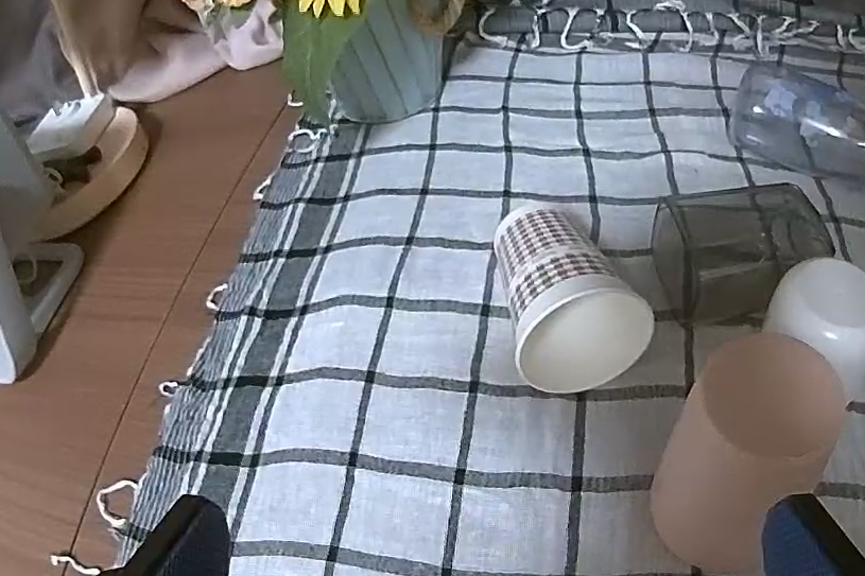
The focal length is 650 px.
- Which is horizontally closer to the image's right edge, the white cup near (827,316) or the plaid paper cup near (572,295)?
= the white cup
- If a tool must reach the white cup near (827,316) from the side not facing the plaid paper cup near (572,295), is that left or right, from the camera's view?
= right
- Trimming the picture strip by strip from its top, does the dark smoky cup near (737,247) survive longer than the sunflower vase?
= yes
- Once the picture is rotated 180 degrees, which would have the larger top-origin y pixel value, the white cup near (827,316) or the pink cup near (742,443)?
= the white cup
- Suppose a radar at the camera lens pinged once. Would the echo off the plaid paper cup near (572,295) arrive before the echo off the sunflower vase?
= yes
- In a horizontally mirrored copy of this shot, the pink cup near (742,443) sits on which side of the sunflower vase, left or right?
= left
